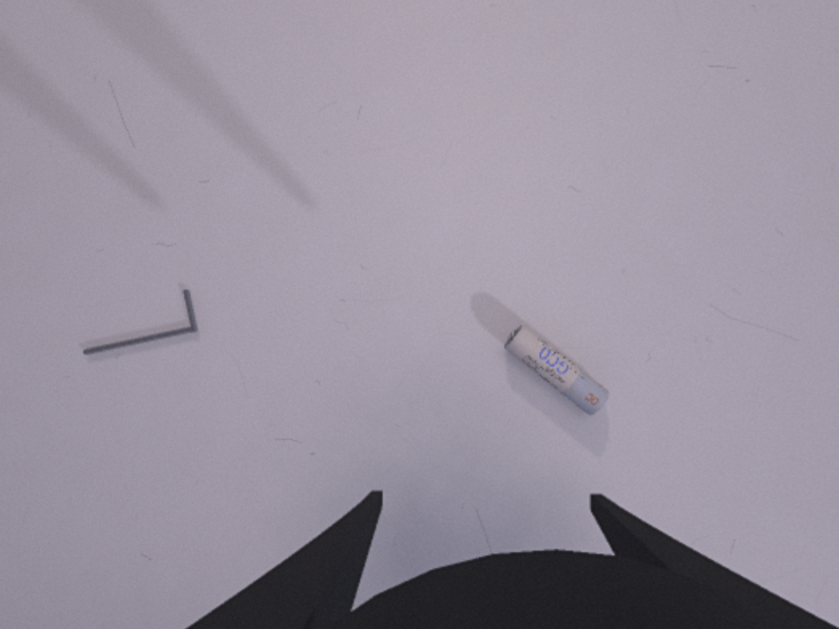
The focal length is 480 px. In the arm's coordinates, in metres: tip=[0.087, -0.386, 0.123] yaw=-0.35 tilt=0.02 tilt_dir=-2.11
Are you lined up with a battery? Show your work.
Battery: pixel (556, 370)
Spot straight below the gripper: (475, 430)
Gap right in the picture ≈ 0.035 m
Gap up in the picture ≈ 0.031 m
Picture right, in the arm's axes = (cos(yaw), sin(yaw)) = (cos(-0.35), sin(-0.35)) = (0.939, -0.343)
Picture up, in the arm's axes = (-sin(yaw), cos(yaw)) = (0.343, 0.939)
Move = gap right × picture right + gap up × picture up = 0.035 × (0.939, -0.343) + 0.031 × (0.343, 0.939) = (0.043, 0.017) m
New position = tip + move = (0.087, -0.386) + (0.043, 0.017) = (0.130, -0.369) m
Distance to move = √(0.043² + 0.017²) = 0.046 m
Lined up (within 0.02 m)? 0.046 ≥ 0.02, so no
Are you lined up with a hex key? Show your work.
Hex key: pixel (152, 336)
Spot straight below the gripper: (475, 430)
Gap right in the picture ≈ -0.154 m
Gap up in the picture ≈ 0.044 m
Picture right, in the arm's axes = (cos(yaw), sin(yaw)) = (cos(-0.35), sin(-0.35)) = (0.939, -0.343)
Picture up, in the arm's axes = (-sin(yaw), cos(yaw)) = (0.343, 0.939)
Move = gap right × picture right + gap up × picture up = -0.154 × (0.939, -0.343) + 0.044 × (0.343, 0.939) = (-0.130, 0.094) m
New position = tip + move = (0.087, -0.386) + (-0.130, 0.094) = (-0.043, -0.292) m
Distance to move = √((-0.130)² + 0.094²) = 0.160 m
Lined up (within 0.02 m)? 0.160 ≥ 0.02, so no
